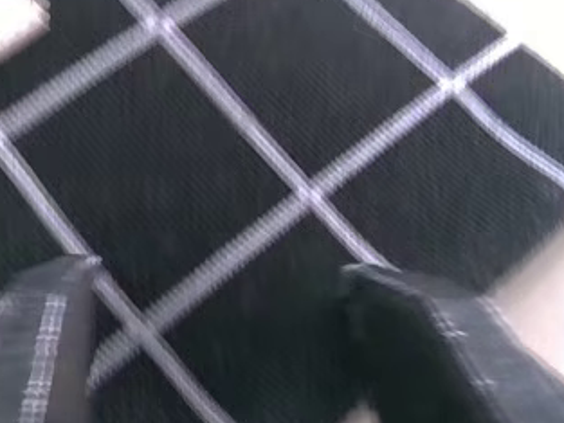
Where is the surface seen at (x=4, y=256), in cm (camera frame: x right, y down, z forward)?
(-3.9, 0.6, 9.7)

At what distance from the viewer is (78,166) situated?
105 millimetres

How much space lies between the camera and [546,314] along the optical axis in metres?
0.133

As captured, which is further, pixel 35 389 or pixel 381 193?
pixel 381 193

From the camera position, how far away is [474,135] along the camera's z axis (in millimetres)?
120

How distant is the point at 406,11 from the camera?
13.0 cm

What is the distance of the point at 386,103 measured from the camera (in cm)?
12.0

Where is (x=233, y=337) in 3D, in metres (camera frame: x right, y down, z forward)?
(-0.007, 0.018, 0.100)

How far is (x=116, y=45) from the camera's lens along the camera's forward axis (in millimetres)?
115

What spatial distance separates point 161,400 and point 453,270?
0.047 metres

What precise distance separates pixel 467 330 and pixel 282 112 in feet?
0.173

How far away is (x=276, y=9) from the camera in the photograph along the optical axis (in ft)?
0.406

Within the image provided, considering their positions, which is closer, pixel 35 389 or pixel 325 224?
pixel 35 389

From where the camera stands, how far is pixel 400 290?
0.088 m

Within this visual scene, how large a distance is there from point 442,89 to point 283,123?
2.8 centimetres

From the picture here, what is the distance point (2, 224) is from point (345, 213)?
0.168 ft

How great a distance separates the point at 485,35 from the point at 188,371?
0.264 feet

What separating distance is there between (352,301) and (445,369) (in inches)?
1.24

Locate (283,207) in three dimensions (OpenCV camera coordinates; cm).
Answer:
(0.0, -0.1, 10.9)

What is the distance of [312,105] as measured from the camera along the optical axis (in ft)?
0.384
